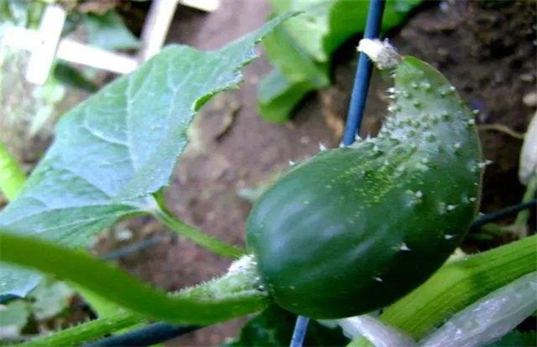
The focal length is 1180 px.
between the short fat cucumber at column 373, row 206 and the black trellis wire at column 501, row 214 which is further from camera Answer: the black trellis wire
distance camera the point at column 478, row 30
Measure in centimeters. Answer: ~59.1cm
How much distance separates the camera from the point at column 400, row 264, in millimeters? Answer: ~353mm
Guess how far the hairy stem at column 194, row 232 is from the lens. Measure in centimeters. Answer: ~40.9cm
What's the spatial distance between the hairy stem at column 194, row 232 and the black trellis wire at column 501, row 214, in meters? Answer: ~0.132m
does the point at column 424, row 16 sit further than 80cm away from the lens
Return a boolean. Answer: false
